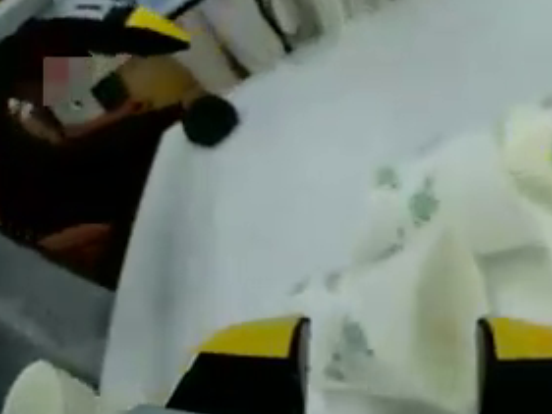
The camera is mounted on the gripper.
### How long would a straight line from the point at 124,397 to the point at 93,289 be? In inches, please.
Around 5.2in.

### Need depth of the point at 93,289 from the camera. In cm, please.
It's 38.1cm away.

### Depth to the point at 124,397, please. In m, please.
Depth: 0.282m.

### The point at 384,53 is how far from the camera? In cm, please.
I'd estimate 39.5cm.

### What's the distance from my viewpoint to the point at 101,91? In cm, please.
Estimated at 195.9cm.

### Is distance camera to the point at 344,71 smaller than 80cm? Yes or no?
yes

